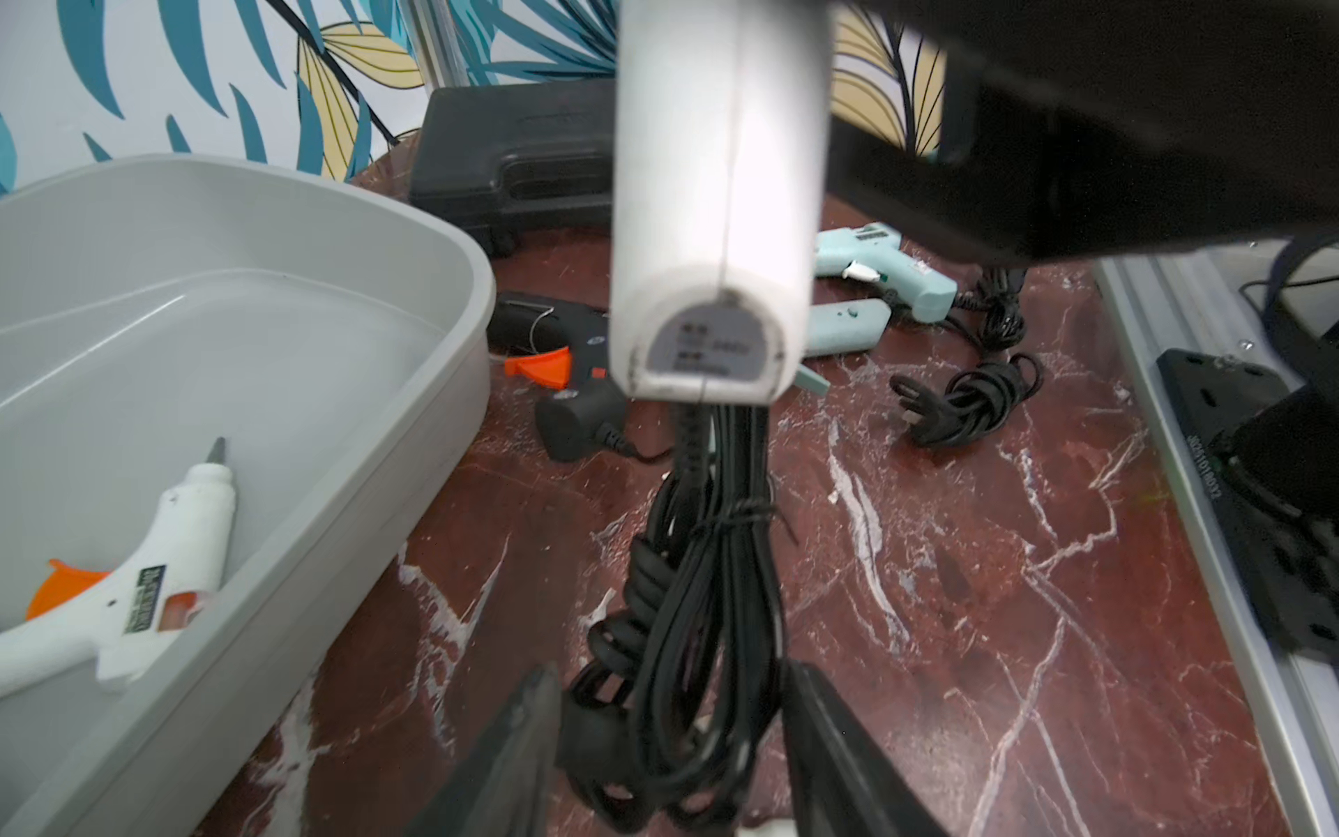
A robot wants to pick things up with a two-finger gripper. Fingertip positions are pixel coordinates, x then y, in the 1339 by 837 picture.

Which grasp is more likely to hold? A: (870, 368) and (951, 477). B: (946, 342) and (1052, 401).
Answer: A

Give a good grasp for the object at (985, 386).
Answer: [[932, 377], [998, 454]]

